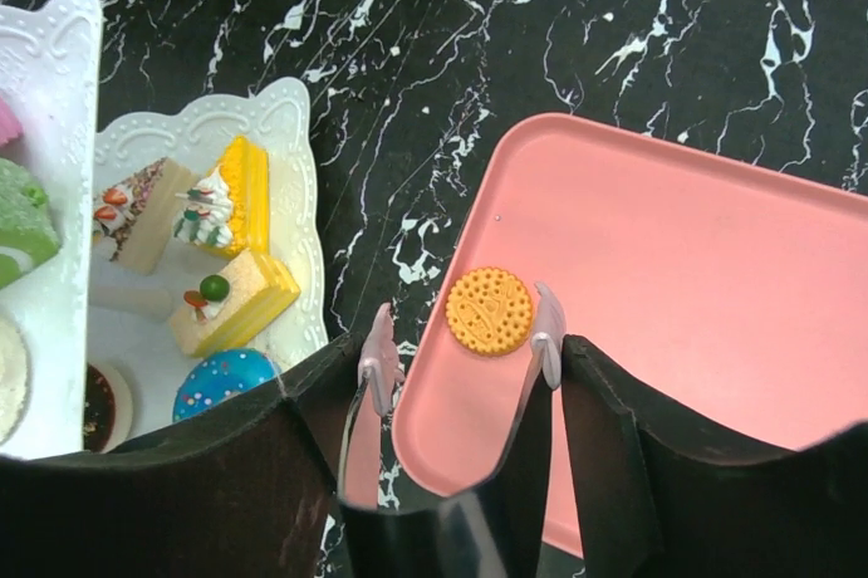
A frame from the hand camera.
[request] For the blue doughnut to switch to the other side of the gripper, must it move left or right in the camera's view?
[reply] Right.
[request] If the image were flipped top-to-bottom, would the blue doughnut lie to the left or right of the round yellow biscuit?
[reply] Left.
